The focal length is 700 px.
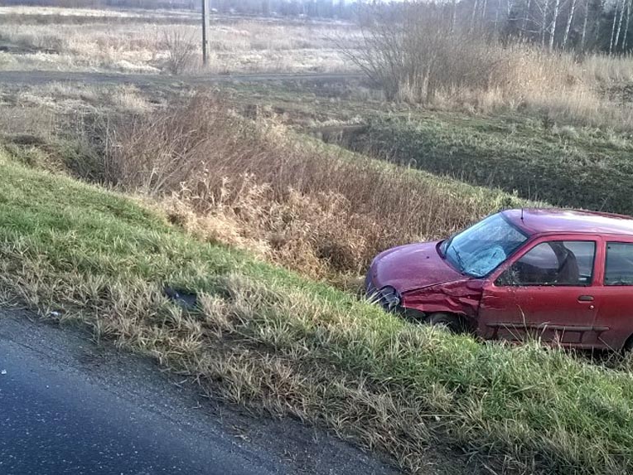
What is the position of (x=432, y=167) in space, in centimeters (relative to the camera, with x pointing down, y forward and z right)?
(-190, 1897, 311)

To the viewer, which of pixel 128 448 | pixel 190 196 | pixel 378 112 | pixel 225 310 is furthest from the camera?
pixel 378 112

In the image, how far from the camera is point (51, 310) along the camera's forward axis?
4871mm

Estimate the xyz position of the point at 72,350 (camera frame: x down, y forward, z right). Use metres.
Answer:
(0.70, 4.37, -1.51)

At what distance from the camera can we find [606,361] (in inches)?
297

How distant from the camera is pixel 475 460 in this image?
3.55m

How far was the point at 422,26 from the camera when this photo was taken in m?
28.8

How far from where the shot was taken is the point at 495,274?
7.28 meters

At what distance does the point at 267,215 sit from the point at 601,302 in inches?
213

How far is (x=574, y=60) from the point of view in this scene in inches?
1360

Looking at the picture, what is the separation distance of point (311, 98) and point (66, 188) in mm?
19468

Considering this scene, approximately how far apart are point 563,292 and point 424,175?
8390mm

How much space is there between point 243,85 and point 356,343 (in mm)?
26255

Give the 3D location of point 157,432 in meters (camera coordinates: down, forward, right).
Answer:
(0.99, 3.57, -0.81)

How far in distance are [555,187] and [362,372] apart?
43.6 feet

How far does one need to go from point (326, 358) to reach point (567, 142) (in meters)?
17.6

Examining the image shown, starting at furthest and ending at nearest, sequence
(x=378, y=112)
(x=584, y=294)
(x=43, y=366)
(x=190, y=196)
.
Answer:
(x=378, y=112) → (x=190, y=196) → (x=584, y=294) → (x=43, y=366)

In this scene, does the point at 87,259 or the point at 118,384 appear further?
the point at 87,259

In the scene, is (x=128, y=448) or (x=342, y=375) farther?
(x=342, y=375)

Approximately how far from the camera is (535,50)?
31083 millimetres

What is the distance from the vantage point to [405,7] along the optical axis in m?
29.6

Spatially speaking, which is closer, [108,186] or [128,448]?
[128,448]

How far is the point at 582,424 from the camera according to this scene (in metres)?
3.79
